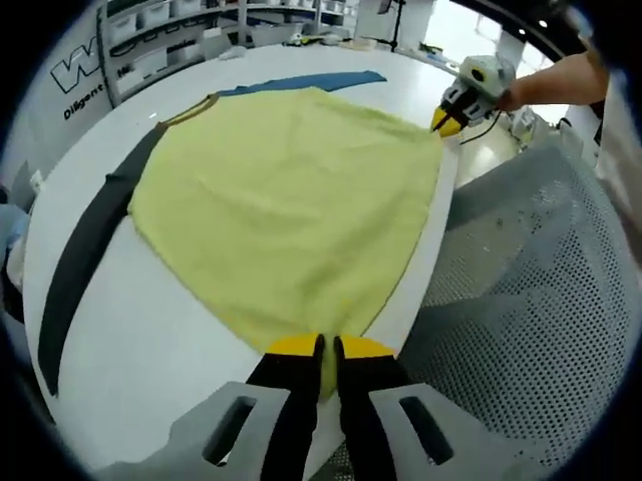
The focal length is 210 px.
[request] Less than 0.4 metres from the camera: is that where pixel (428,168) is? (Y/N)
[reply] Y.
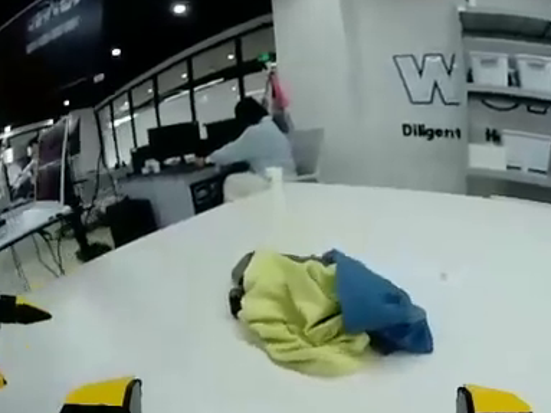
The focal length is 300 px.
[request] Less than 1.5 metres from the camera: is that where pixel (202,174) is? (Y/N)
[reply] N.
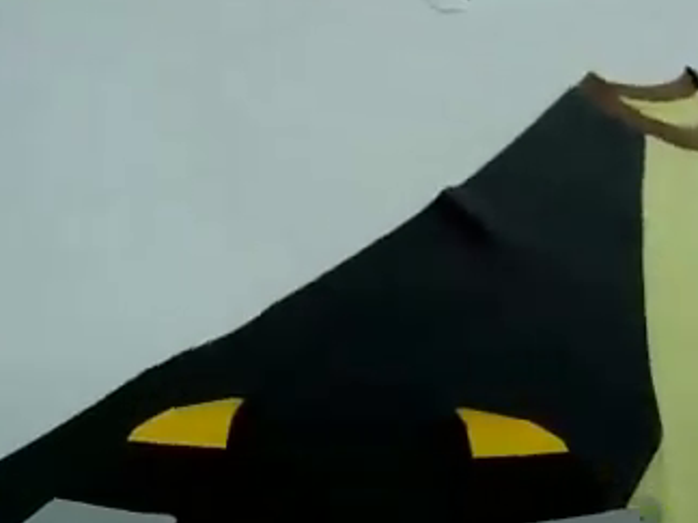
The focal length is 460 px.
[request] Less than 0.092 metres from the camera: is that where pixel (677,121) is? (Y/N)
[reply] N.
